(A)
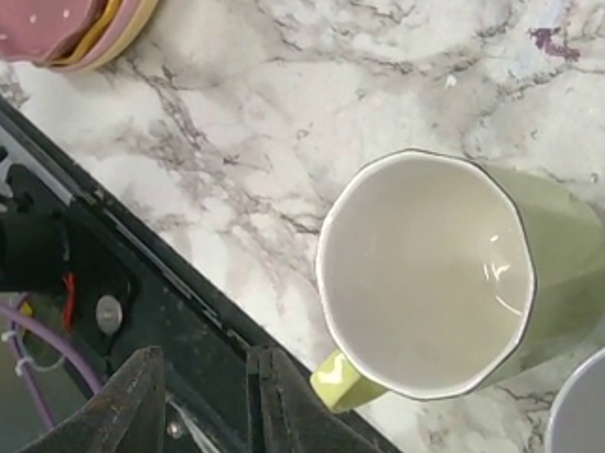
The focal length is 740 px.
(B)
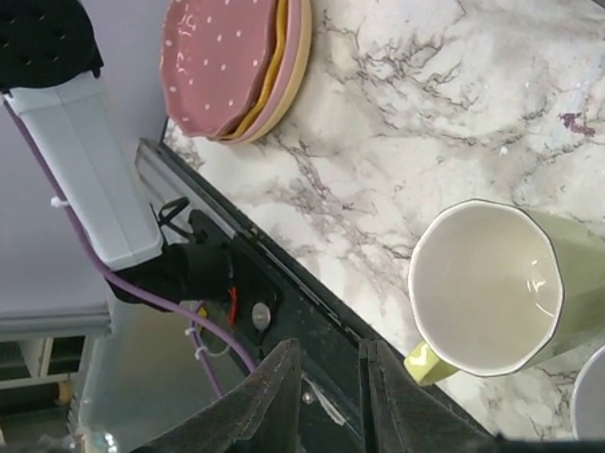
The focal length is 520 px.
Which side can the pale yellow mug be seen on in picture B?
right
